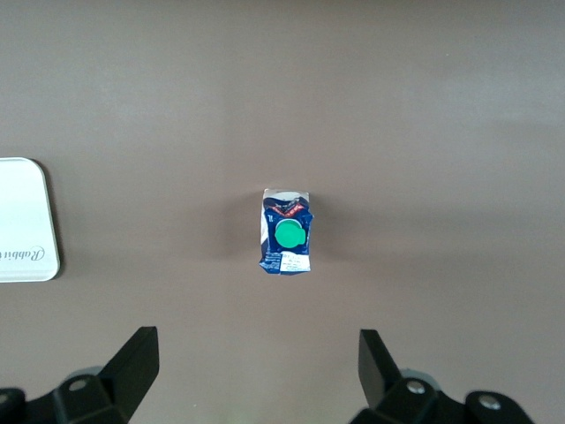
Estimate how far from the lens the milk at (284, 231) is. I need it in mm.
About 399 mm.
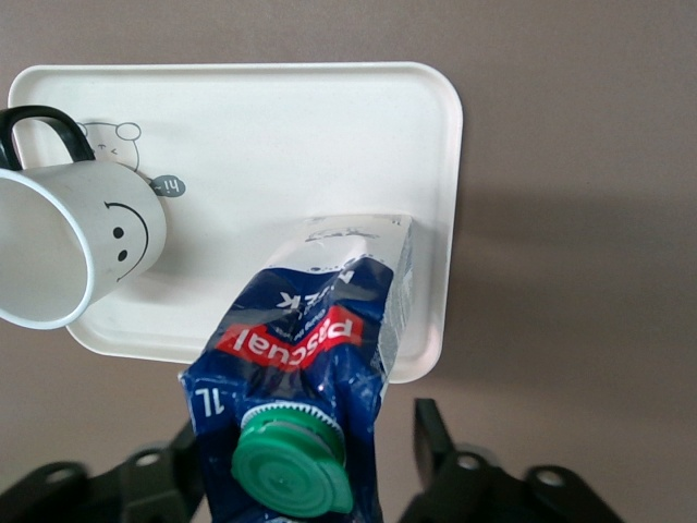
Estimate how far from the lens the point at (273, 341) is. I need it in mm.
About 143 mm.
